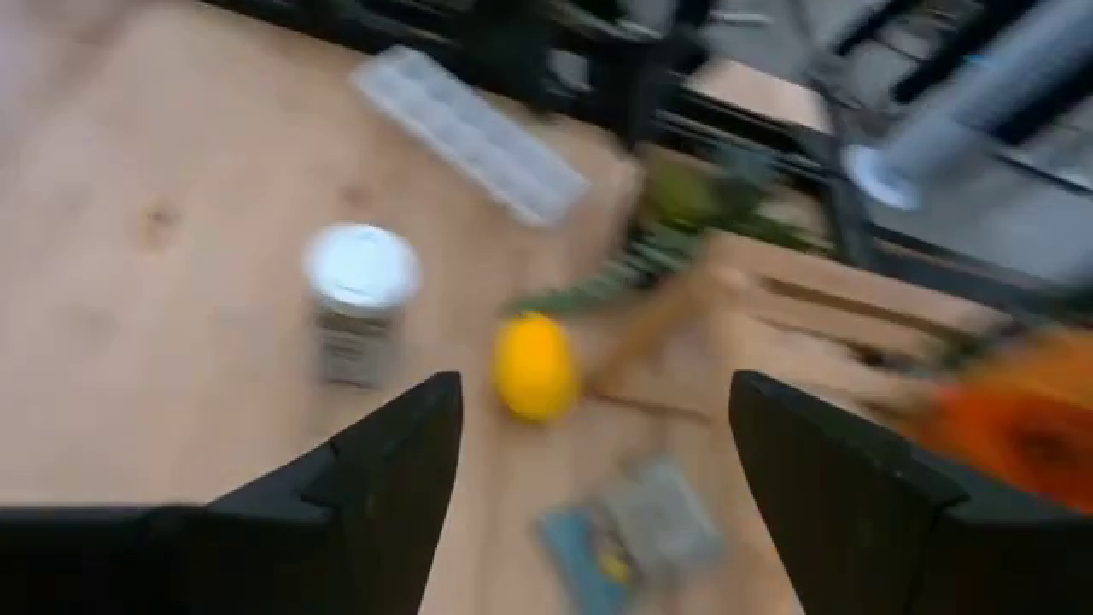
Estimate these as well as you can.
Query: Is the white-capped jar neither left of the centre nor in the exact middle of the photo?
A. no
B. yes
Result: A
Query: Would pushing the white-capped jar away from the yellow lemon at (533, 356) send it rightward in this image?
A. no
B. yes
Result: A
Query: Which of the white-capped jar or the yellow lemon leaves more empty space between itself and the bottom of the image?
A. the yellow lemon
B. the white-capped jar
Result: B
